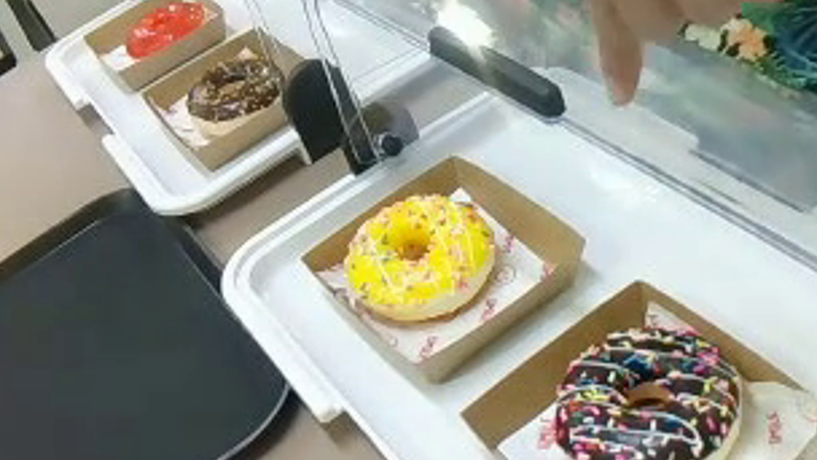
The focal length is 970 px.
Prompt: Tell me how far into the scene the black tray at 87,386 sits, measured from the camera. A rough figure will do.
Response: The camera is 64 centimetres from the black tray at 87,386.

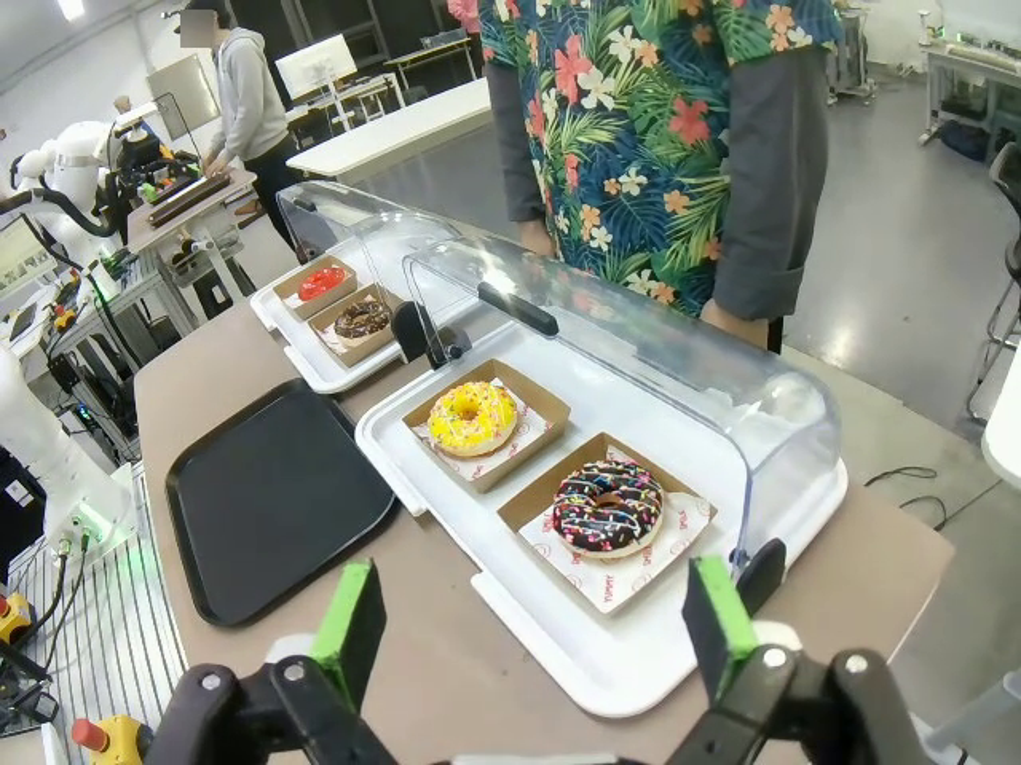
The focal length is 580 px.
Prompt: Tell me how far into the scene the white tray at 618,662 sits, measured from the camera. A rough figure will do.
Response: The camera is 40 centimetres from the white tray at 618,662.

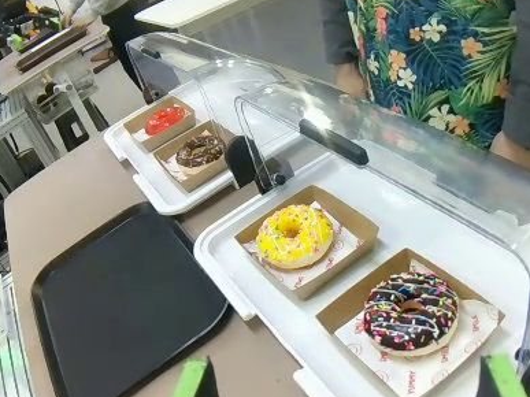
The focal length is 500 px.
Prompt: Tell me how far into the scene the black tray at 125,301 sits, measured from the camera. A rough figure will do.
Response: The camera is 64 centimetres from the black tray at 125,301.

